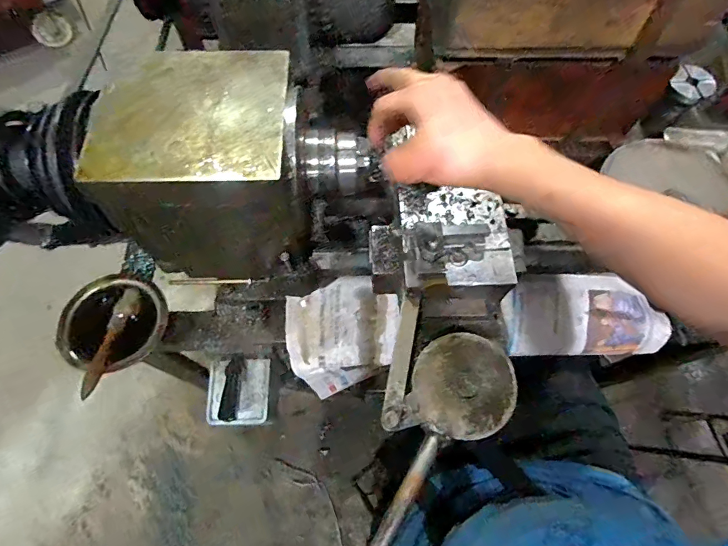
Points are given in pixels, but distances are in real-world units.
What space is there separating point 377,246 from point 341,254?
0.046 metres

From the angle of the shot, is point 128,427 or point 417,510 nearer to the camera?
point 417,510

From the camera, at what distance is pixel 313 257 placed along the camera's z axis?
0.518m

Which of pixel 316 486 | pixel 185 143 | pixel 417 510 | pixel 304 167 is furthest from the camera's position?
pixel 316 486

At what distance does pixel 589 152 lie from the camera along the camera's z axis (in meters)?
0.747

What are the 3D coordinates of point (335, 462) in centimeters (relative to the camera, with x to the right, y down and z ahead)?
(-8.1, 53.2, 118.7)

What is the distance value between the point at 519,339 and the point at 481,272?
0.220 metres

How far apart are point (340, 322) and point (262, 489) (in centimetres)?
80.6

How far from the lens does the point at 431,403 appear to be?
0.406m

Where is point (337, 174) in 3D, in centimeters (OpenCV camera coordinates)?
(-2.7, -10.0, 42.9)

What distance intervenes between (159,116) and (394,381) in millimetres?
330

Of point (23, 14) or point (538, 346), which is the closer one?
point (538, 346)

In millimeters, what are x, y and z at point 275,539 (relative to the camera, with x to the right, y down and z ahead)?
(-236, 705, 1119)

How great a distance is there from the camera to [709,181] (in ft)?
1.764

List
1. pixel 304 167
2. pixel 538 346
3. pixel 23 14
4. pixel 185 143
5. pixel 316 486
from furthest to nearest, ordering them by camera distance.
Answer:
pixel 23 14
pixel 316 486
pixel 538 346
pixel 304 167
pixel 185 143

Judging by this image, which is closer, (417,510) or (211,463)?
(417,510)

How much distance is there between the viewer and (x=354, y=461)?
1.188 meters

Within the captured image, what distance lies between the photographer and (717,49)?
1.758 meters

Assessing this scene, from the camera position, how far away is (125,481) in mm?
1171

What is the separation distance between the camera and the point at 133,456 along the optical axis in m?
1.189

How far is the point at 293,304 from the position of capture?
597 mm

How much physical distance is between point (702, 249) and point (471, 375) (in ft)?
0.704
